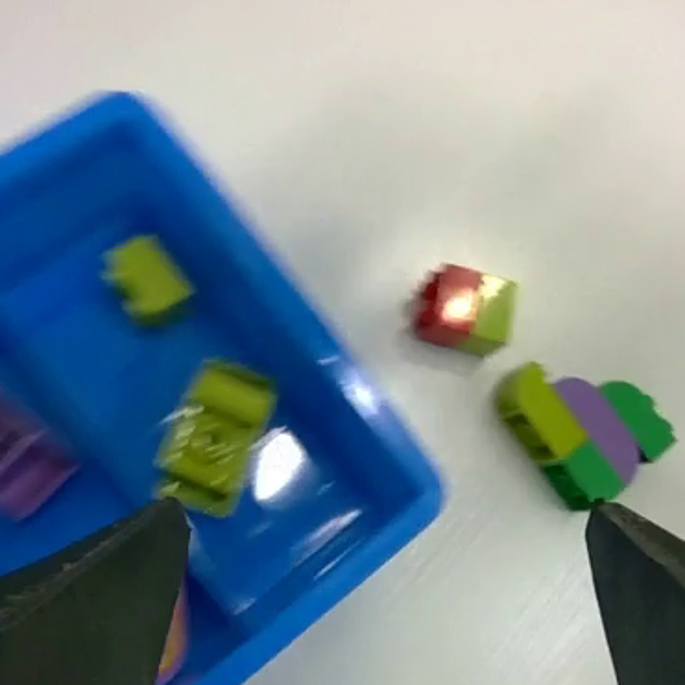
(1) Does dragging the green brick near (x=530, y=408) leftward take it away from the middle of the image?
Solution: no
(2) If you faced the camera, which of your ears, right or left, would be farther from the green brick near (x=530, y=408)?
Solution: right
